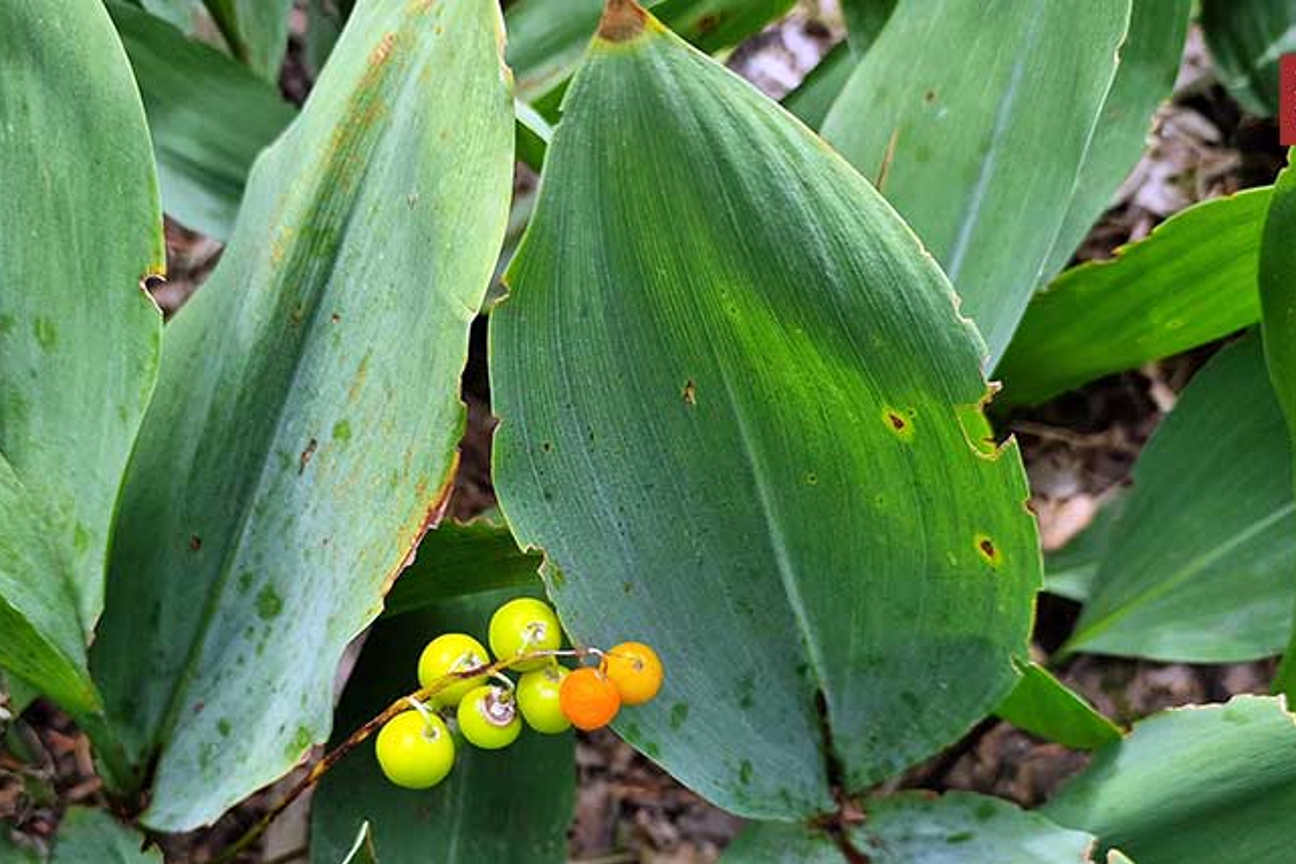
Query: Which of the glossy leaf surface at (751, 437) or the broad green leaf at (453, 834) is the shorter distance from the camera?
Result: The glossy leaf surface is in front.
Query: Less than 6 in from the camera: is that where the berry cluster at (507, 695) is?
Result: No.
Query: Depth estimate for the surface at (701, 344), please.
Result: Estimated at 25.4 cm.
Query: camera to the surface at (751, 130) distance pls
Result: The surface at (751, 130) sits about 23.8 cm away.
